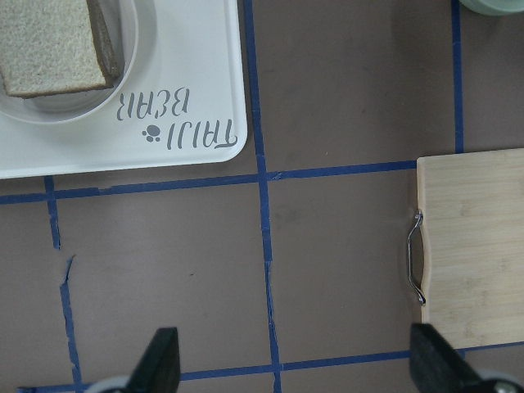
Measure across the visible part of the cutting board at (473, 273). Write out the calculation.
Actual size ≈ 23.8 cm
Opposite edges: (470, 153), (475, 346)
Size in the image = √((475 - 470)² + (346 - 153)²) = 193 px
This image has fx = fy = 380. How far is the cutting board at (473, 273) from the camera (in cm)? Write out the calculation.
Distance = focal length · actual size / size in the image = 380 · 23.8 / 193 = 46.9 cm
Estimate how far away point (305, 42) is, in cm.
43.1
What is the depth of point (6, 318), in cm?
45.1
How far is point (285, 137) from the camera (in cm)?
44.2
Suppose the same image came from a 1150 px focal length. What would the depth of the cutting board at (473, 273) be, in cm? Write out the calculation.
Distance = focal length · actual size / size in the image = 1150 · 23.8 / 193 = 141.8 cm
